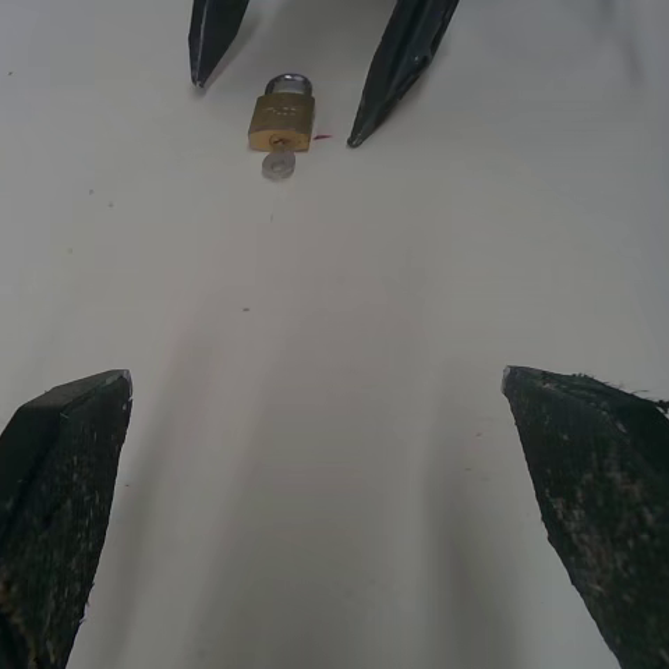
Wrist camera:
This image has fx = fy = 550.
Estimate depth: the padlock near (282, 117).
A: 131 mm
B: 203 mm
C: 486 mm
D: 314 mm
B: 203 mm
What's the grasp width for the padlock near (282, 117)?
A: 5 mm
B: 23 mm
C: 11 mm
D: 3 mm
B: 23 mm
